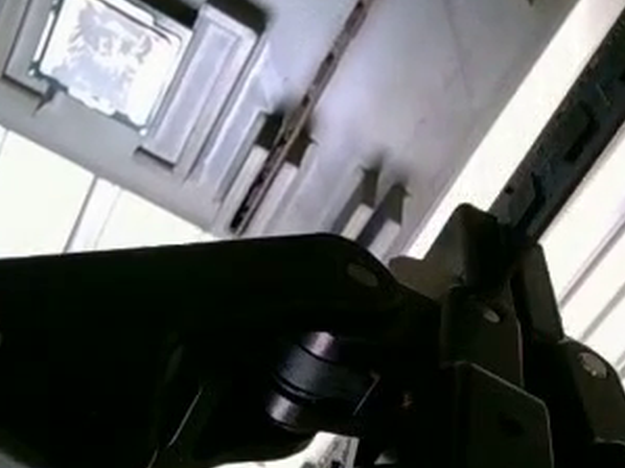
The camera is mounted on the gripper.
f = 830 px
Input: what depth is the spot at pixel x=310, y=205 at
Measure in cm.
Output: roughly 28.4 centimeters
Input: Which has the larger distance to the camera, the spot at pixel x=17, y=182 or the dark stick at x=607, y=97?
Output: the spot at pixel x=17, y=182
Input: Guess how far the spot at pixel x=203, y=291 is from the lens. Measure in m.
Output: roughly 0.094 meters
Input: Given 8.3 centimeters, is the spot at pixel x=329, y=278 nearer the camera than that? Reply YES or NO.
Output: NO
